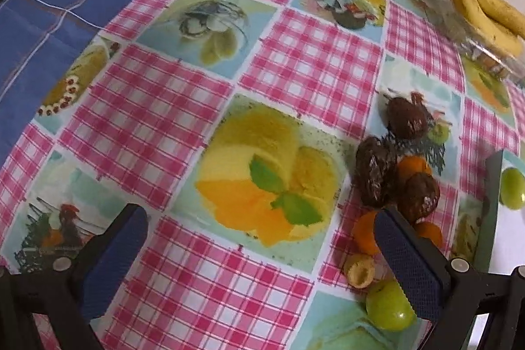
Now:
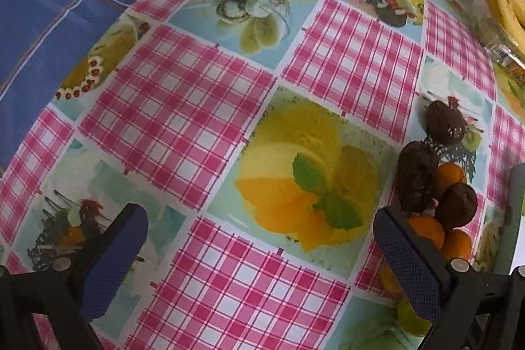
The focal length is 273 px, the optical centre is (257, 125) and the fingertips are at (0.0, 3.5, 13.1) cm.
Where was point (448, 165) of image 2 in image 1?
[411, 159]
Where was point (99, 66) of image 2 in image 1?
[75, 84]
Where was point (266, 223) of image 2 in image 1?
[226, 221]
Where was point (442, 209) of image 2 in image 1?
[403, 201]
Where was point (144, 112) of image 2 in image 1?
[114, 123]
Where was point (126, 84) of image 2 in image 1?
[98, 99]
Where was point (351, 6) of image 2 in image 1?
[308, 14]
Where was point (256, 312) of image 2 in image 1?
[220, 307]
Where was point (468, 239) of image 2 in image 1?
[438, 231]
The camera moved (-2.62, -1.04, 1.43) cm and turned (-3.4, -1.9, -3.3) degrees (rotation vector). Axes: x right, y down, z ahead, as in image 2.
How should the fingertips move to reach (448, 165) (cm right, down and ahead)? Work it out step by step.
Same point in image 1: (411, 159)
Lens distortion: too large to triangulate
Depth ≈ 18.2 cm
Right of the camera ≈ 15.6 cm
Down from the camera ≈ 3.3 cm
From the fingertips = (right, down, depth) - fingertips = (15.6, 3.3, 18.2) - (0.0, 3.5, 13.1) = (15.6, -0.2, 5.1) cm
Between the fingers? no
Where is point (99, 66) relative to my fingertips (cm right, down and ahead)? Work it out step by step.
Same point in image 1: (75, 84)
Lens distortion: too large to triangulate
Depth ≈ 21.0 cm
Right of the camera ≈ -14.2 cm
Down from the camera ≈ -5.3 cm
From the fingertips = (right, down, depth) - fingertips = (-14.2, -5.3, 21.0) - (0.0, 3.5, 13.1) = (-14.2, -8.8, 7.9) cm
Between the fingers? no
